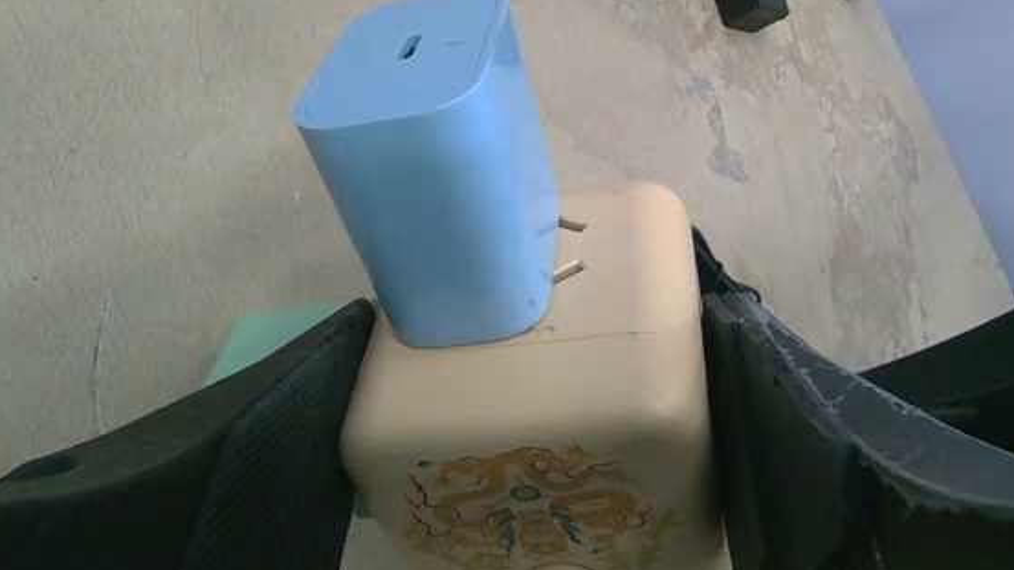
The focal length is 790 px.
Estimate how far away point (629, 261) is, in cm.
12.9
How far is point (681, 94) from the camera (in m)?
0.37
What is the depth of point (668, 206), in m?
0.14
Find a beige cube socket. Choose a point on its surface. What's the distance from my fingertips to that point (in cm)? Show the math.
Where the fingertips would meet: at (552, 306), depth ≈ 14.8 cm
Beige cube socket: at (527, 440), depth ≈ 10.7 cm
Ahead = object depth − fingertip depth = 10.7 − 14.8 = -4.1 cm
Right of the fingertips ≈ -0.1 cm
Down from the fingertips ≈ 1.1 cm
Distance = √(ahead² + right² + down²) = √((-4.1)² + (-0.1)² + 1.1²) = 4.2 cm
